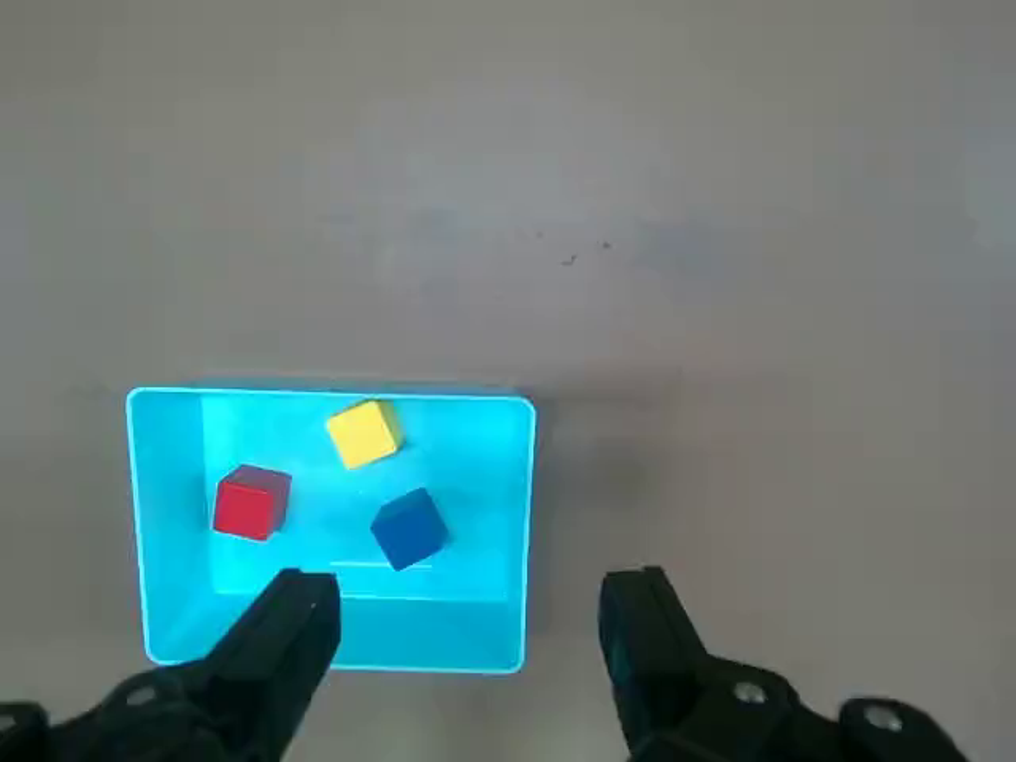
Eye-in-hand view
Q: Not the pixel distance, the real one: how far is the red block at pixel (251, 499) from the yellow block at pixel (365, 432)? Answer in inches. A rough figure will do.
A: 5
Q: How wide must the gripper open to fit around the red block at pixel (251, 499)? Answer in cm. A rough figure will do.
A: 6
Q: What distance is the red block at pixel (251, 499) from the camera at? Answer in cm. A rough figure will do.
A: 54
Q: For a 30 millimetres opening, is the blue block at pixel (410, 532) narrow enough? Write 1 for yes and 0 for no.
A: 0
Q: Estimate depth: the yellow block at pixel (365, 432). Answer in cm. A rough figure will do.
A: 53
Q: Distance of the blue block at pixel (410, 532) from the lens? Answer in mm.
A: 546
